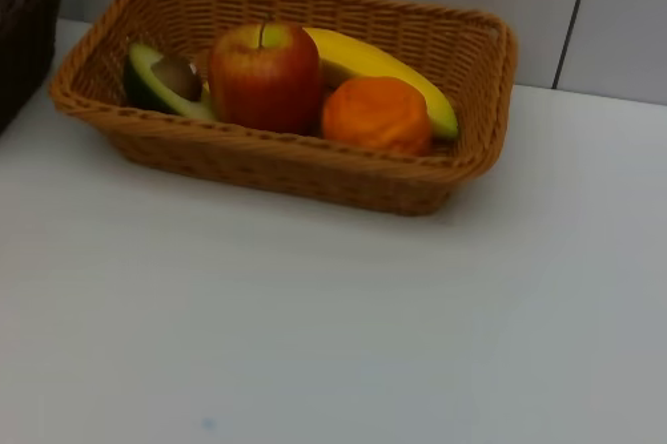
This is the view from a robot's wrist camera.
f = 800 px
Would a 30mm slot accommodate the orange widthwise? Answer in JSON.
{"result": false}
Which is more close to camera, the tan basket located at (176, 9) or the orange? Answer in JSON.
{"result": "orange"}
Find the depth of the apple. Give it in mm. Answer in JSON.
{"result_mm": 525}
